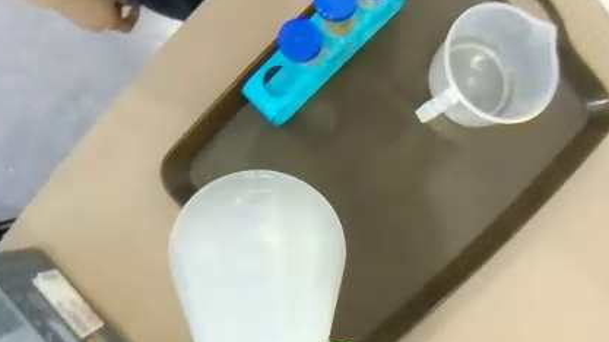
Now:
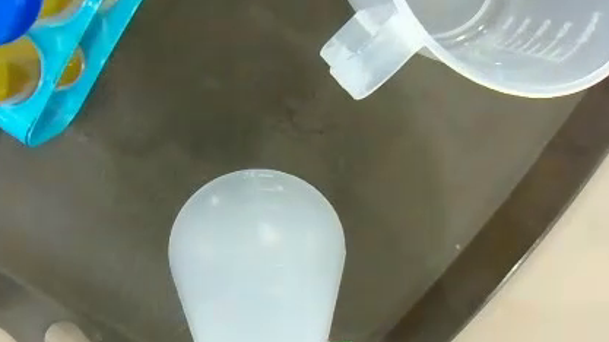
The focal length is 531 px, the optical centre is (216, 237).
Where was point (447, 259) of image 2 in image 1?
[464, 243]
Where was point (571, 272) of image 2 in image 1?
[538, 272]
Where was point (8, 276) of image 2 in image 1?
hidden
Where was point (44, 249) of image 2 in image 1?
hidden
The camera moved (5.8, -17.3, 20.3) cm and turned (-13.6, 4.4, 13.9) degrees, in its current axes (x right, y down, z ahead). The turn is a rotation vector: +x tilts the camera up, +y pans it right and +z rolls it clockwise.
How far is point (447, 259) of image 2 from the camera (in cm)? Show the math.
In image 1: (464, 243)
Lens distortion: too large to triangulate
Estimated depth ≈ 27.4 cm
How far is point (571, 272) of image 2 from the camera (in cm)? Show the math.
In image 1: (538, 272)
Lens distortion: too large to triangulate
Estimated depth ≈ 27.4 cm
